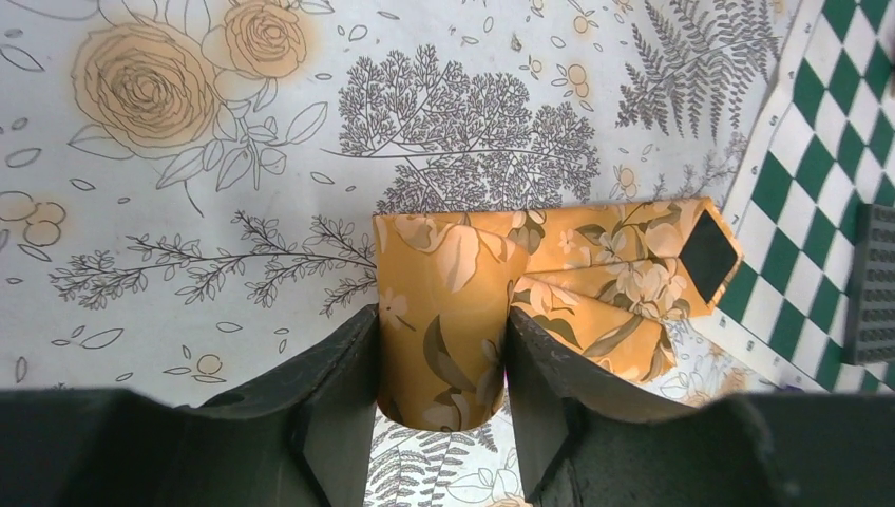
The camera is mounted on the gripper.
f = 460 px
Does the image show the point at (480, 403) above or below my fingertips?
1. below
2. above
1
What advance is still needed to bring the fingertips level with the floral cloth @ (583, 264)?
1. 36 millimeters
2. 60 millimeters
2
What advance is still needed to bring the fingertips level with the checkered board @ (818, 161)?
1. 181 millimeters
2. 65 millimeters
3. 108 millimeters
1
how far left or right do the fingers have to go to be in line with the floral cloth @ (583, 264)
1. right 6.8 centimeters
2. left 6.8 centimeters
1
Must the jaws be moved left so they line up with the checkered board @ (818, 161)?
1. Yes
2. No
2
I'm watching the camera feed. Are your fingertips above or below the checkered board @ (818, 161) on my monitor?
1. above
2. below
2
